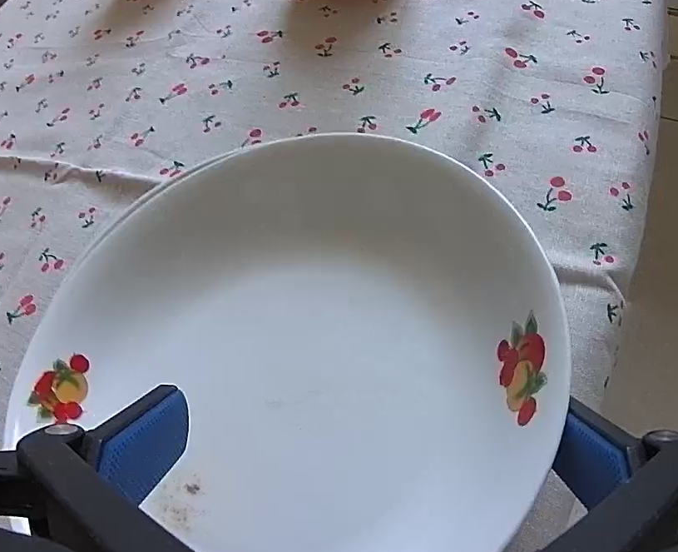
Check whether the cherry-print cloth @ <305, 84> lies at a greater depth than the surface at <218, 270>. True or false?
true
Estimate the camera's range to the surface at <510, 26>. Use a full sentence.
The z-distance from the camera to the surface at <510, 26> is 304mm.
Which would the camera see as farther away: the surface at <145, 226> or the surface at <55, 466>? Use a full sentence.
Between the surface at <145, 226> and the surface at <55, 466>, the greater distance from the camera belongs to the surface at <145, 226>.
What depth does the camera see the surface at <40, 408> at? Use a full sentence.
In this image, the depth of the surface at <40, 408> is roughly 179mm.
